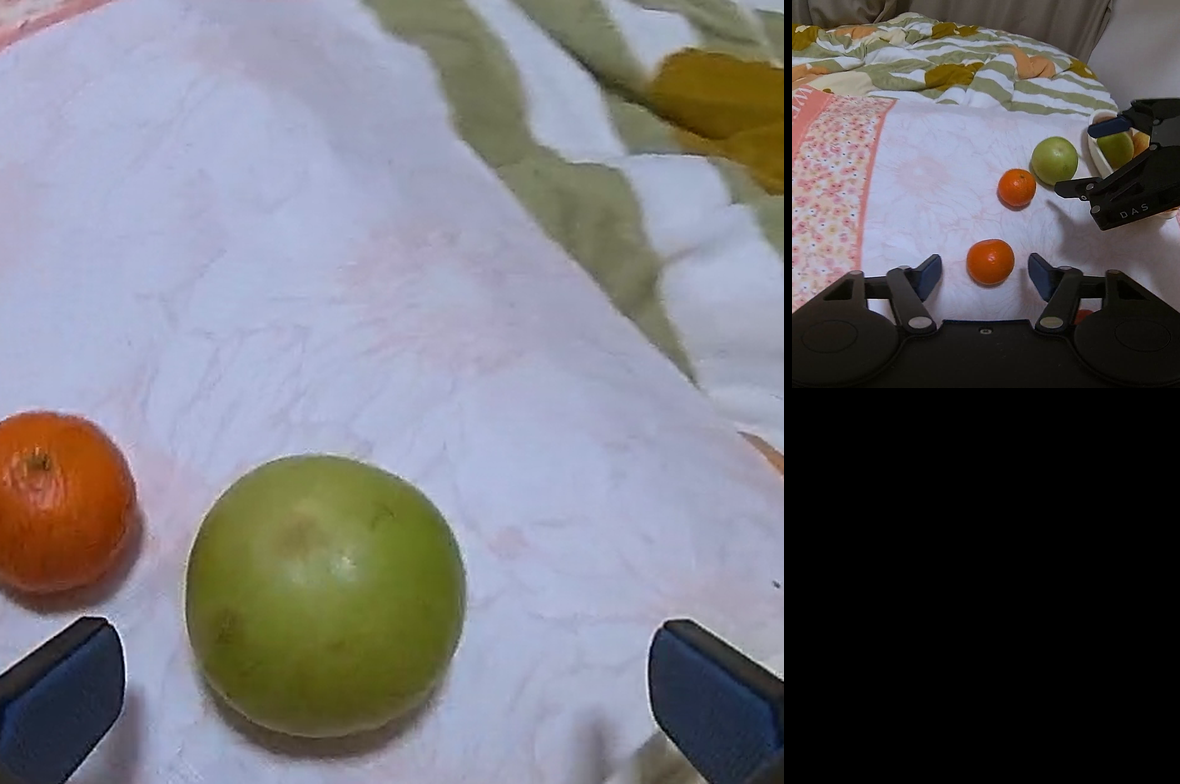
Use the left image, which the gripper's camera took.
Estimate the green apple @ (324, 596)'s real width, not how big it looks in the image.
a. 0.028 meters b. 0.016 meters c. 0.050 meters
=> c
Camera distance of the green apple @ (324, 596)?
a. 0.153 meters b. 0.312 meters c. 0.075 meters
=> a
